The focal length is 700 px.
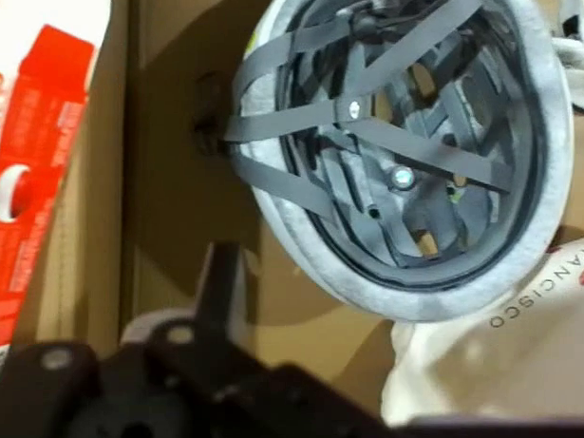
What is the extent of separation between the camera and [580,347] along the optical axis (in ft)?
1.501

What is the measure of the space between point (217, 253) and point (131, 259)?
0.451m

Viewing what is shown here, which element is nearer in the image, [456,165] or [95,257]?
[95,257]

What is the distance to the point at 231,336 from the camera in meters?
0.127

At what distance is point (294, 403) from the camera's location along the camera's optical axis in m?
0.092

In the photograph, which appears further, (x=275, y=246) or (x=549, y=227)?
(x=275, y=246)

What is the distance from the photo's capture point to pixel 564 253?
0.561 metres

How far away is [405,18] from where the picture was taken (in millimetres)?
454

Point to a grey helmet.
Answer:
[405, 114]

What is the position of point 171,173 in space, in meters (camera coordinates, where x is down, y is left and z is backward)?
(-0.037, 0.096, -0.559)

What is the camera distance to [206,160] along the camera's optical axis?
0.553 metres

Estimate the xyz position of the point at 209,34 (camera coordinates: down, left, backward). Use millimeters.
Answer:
(-142, 63, -533)

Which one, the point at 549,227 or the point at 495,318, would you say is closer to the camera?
the point at 549,227

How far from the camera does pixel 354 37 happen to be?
48.5 centimetres

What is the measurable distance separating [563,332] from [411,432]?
0.424 meters

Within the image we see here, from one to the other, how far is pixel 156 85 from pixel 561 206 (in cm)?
31.1

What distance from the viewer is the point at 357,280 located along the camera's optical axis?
0.442 metres
